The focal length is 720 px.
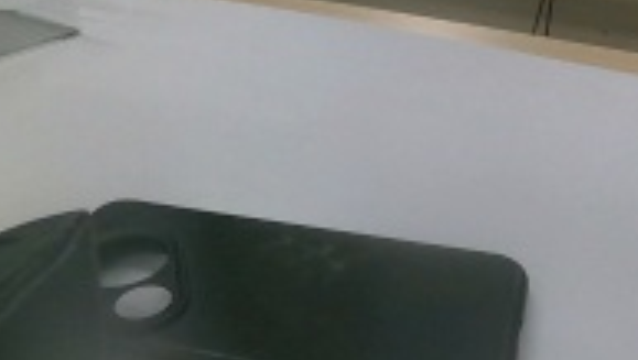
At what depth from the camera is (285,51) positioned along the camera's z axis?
476mm

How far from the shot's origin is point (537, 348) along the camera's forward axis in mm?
222

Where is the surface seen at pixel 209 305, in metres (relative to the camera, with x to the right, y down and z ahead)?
(-0.034, 0.040, 0.230)

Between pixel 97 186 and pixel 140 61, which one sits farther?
pixel 140 61

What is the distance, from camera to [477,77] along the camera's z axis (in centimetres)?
42.5

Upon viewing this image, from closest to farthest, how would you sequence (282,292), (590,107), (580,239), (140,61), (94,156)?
(282,292), (580,239), (94,156), (590,107), (140,61)

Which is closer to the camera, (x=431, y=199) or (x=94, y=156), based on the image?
(x=431, y=199)

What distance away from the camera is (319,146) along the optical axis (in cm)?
35.2

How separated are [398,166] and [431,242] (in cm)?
6.3

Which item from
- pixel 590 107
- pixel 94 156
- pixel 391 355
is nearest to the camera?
pixel 391 355

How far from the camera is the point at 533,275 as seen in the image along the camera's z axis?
0.837ft

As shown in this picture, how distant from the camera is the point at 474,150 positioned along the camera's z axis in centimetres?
34.4

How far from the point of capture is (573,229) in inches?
10.99

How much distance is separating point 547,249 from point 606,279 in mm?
26

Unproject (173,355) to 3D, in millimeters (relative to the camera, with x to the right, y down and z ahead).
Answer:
(-42, 52, 214)

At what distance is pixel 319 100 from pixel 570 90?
0.474 feet

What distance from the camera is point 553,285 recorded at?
0.818 ft

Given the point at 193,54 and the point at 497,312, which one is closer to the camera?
the point at 497,312

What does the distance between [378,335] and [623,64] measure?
0.368 metres

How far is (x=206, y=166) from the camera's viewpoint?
33.7 cm

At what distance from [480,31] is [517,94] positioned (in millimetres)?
184

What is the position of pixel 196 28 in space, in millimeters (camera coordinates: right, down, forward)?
(-85, -108, 522)

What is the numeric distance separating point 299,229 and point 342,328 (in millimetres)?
55
